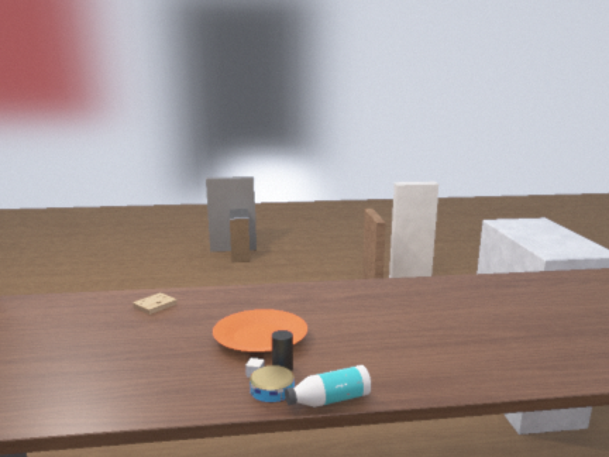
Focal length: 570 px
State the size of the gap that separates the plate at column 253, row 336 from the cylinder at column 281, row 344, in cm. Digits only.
2.6
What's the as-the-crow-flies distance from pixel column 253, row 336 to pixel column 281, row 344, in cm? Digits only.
19.0
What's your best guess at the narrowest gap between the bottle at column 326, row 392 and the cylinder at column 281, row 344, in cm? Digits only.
9.3
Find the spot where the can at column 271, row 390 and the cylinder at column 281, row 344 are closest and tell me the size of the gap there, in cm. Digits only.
2.3
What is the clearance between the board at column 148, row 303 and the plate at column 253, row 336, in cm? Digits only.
19.4
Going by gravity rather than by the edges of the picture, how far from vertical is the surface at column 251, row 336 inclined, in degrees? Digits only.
90
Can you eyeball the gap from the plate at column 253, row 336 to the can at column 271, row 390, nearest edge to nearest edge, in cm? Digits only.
8.4
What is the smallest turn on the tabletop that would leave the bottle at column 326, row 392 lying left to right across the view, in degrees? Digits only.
21
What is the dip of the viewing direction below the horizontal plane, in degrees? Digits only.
16
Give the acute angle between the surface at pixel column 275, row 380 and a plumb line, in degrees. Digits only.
88
